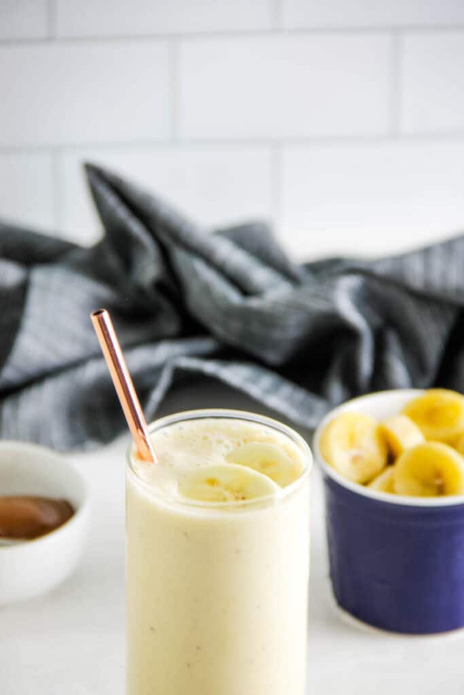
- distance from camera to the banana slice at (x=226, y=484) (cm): 48.8
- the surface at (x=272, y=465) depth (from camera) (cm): 49.9
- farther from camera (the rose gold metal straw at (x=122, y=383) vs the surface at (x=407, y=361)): surface at (x=407, y=361)
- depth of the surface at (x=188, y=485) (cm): 48.9
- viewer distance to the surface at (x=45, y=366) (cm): 68.6
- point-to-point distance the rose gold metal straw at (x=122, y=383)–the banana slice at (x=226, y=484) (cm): 5.3
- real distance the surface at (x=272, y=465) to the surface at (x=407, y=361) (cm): 21.6
